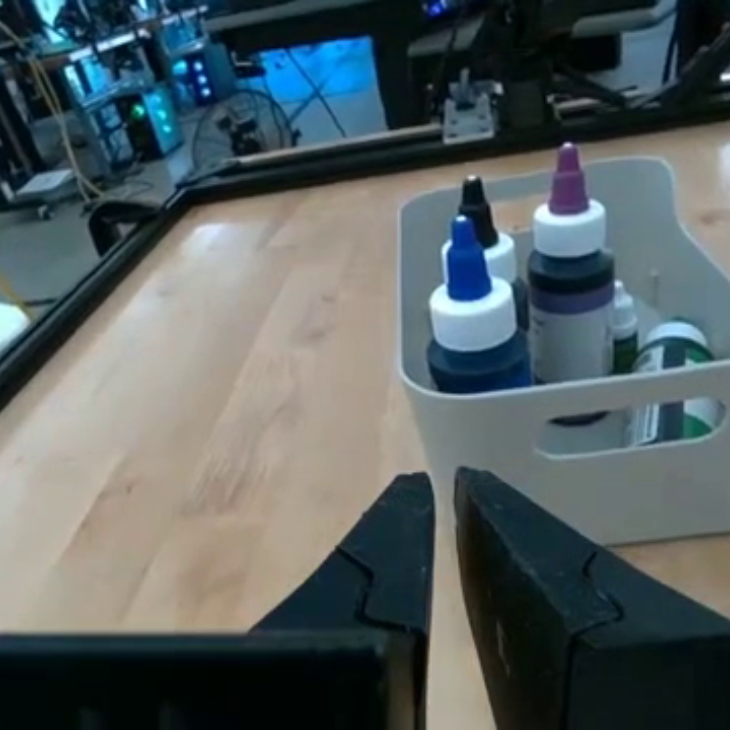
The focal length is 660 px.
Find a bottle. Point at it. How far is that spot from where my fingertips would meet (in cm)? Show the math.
Where the fingertips would meet: pixel (435, 487), depth ≈ 11.0 cm
Bottle: pixel (479, 357), depth ≈ 21.4 cm
Ahead = object depth - fingertip depth = 21.4 - 11.0 = 10.4 cm
Right of the fingertips ≈ 2.4 cm
Down from the fingertips ≈ -2.4 cm
Total distance = √(ahead² + right² + down²) = √(10.4² + 2.4² + (-2.4)²) = 10.9 cm
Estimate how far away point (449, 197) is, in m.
0.357
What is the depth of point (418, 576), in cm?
6.9
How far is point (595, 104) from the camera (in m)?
0.655
